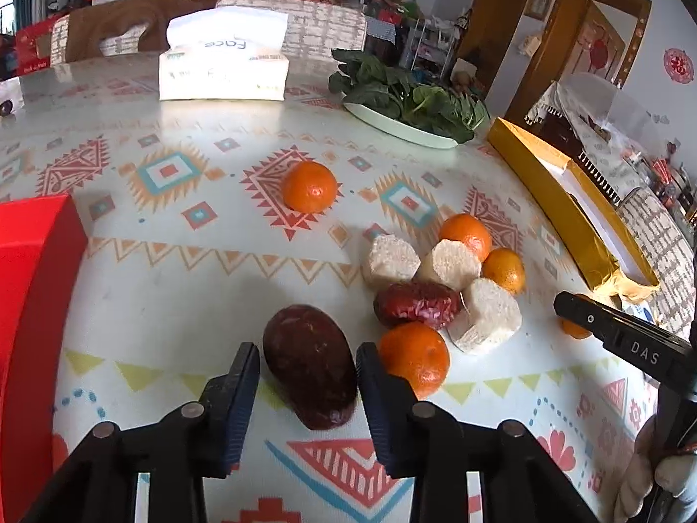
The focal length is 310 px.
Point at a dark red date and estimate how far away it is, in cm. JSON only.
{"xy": [309, 367], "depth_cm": 10.5}
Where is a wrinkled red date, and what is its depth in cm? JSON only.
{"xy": [417, 304], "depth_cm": 13.5}
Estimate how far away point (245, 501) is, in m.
0.09
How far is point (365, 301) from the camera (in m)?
0.16
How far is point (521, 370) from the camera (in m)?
0.15
